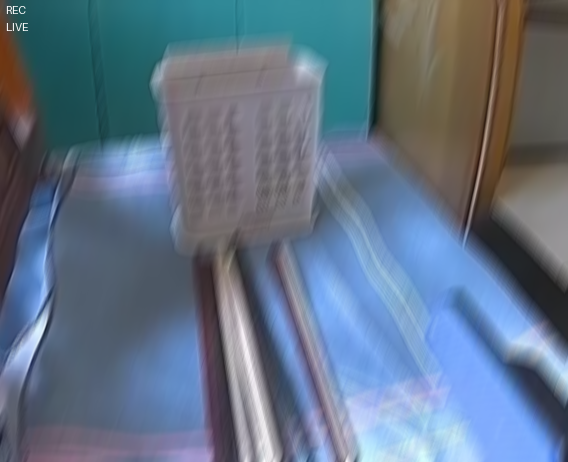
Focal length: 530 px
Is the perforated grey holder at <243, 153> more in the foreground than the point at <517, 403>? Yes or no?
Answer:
No.
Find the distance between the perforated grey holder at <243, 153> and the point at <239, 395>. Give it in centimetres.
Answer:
A straight line from the perforated grey holder at <243, 153> to the point at <239, 395> would be 21.1 cm long.
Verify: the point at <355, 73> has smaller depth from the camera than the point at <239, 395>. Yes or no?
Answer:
No.
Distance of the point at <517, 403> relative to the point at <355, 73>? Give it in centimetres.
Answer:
Straight-line distance, the point at <355, 73> to the point at <517, 403>: 160.7 cm.
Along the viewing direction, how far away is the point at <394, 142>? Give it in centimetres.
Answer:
The range from the camera to the point at <394, 142> is 157.6 cm.
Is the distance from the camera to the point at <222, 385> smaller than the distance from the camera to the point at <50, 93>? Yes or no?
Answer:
Yes.
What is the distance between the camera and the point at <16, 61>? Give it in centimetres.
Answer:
In camera coordinates, the point at <16, 61> has a depth of 48.0 cm.
